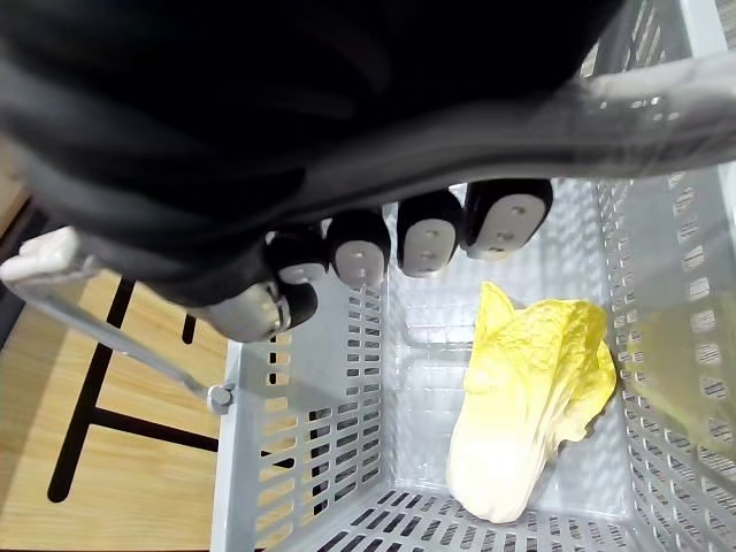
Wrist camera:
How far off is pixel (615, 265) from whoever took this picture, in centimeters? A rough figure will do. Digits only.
25
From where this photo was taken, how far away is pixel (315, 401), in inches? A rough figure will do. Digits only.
10
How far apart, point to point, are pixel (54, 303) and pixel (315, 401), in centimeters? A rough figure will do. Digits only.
17
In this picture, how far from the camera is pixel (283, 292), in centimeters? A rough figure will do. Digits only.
10
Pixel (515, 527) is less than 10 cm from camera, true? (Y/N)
N
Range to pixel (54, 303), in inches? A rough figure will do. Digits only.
6
